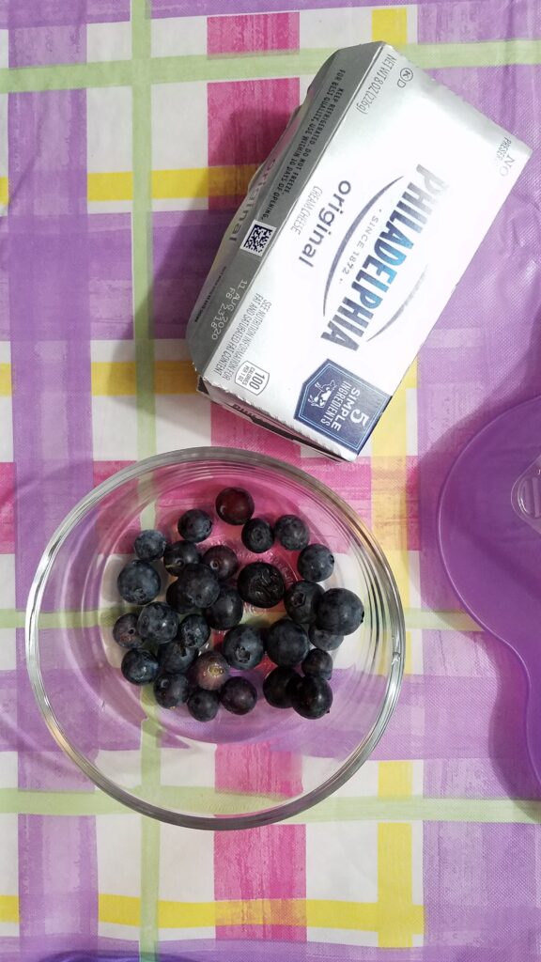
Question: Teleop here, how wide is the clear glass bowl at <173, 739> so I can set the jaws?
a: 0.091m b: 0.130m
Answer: b

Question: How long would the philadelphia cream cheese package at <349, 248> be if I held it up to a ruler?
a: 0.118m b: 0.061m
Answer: a

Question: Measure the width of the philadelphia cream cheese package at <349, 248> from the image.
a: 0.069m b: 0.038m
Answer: a

